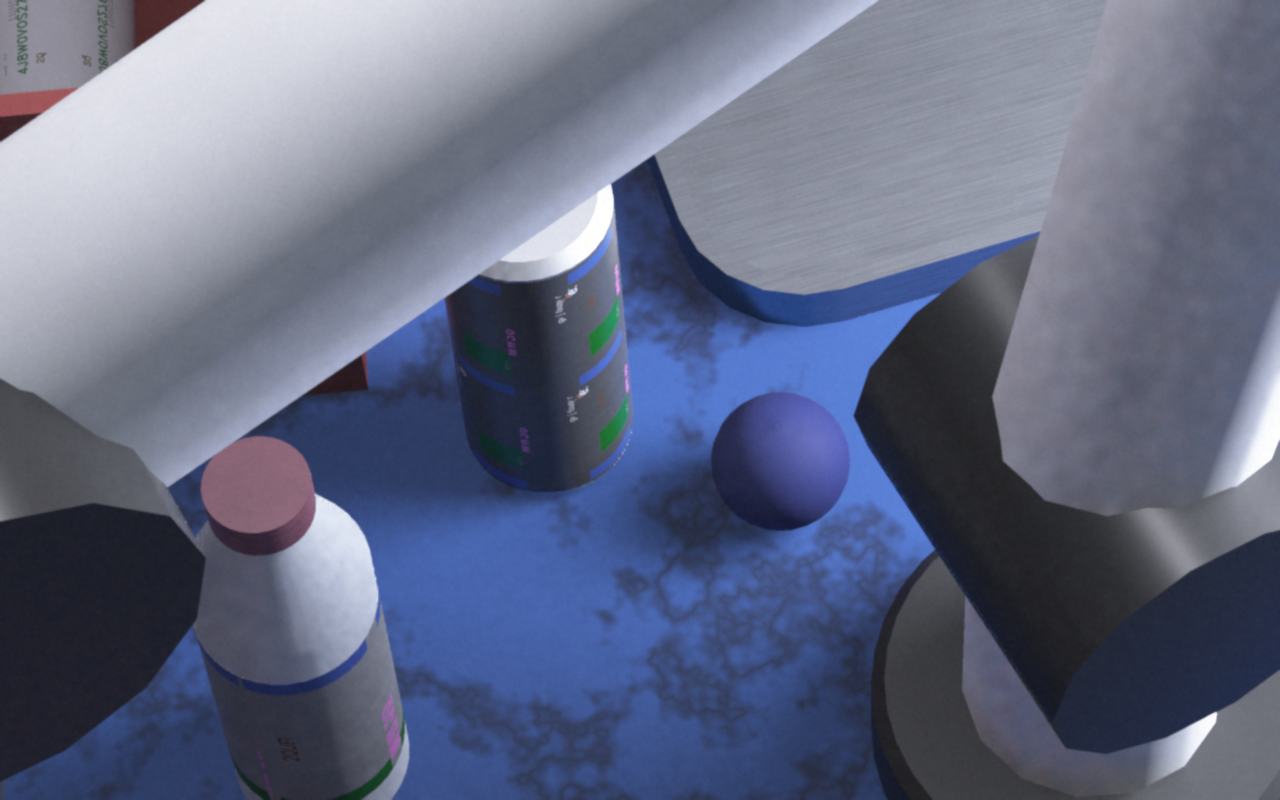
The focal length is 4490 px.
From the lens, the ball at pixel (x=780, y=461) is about 1.36 m away.
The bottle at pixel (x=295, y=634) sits 1.24 m from the camera.
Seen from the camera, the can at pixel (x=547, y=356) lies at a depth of 1.33 m.
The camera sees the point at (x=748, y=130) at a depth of 1.47 m.
